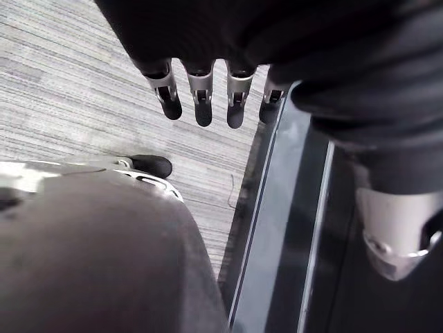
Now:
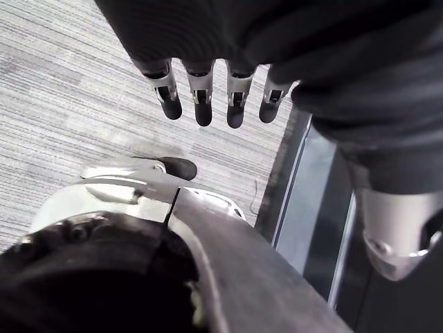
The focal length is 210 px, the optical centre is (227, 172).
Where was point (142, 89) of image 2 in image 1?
[110, 86]
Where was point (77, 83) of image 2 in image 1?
[37, 81]
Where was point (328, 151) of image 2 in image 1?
[298, 142]
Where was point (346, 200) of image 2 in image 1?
[317, 189]
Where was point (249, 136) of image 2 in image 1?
[224, 131]
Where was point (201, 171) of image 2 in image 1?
[176, 168]
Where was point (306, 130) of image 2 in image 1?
[276, 123]
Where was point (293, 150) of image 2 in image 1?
[266, 142]
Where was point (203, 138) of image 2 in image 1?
[177, 134]
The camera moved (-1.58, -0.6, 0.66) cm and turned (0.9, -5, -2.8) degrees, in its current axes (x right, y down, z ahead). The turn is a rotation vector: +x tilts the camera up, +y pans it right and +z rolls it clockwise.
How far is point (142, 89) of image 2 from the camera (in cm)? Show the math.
Same point in image 1: (110, 86)
Lens distortion: small
Without the rotation = (110, 86) rotated by (-0.9, 5, 2.8) degrees = (138, 88)
Parallax in x = 138 - 142 = -4 px, too small to triangulate
Depth ≈ 55.7 cm
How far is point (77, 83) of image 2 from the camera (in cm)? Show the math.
Same point in image 1: (37, 81)
Lens distortion: small
Without the rotation = (37, 81) rotated by (-0.9, 5, 2.8) degrees = (73, 83)
Parallax in x = 73 - 77 = -4 px, too small to triangulate
Depth ≈ 51.7 cm
